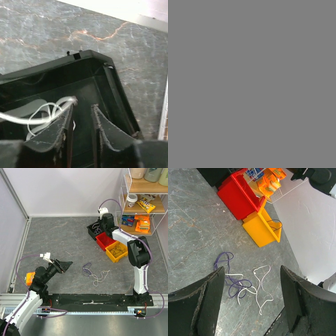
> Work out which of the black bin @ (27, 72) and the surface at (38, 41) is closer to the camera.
black bin @ (27, 72)
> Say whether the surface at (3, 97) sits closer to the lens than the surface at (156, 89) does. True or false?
True.
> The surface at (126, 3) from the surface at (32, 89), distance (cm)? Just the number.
21.9
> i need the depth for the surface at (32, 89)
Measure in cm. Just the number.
22.0
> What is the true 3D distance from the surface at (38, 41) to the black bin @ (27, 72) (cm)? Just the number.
10.8
